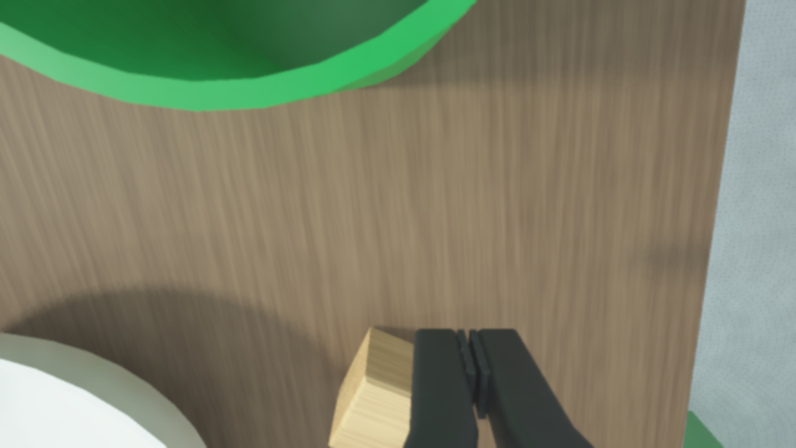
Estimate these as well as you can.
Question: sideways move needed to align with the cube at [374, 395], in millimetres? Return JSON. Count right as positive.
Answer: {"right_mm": -23}

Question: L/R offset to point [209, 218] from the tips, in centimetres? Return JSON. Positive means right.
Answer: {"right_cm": -8.2}

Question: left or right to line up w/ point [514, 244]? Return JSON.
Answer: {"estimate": "right"}

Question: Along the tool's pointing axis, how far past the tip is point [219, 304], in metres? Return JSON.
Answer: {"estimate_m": 0.064}

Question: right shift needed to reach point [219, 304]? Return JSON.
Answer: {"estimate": false}

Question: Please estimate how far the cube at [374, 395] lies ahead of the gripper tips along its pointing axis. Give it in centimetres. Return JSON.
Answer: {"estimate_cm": 3.1}

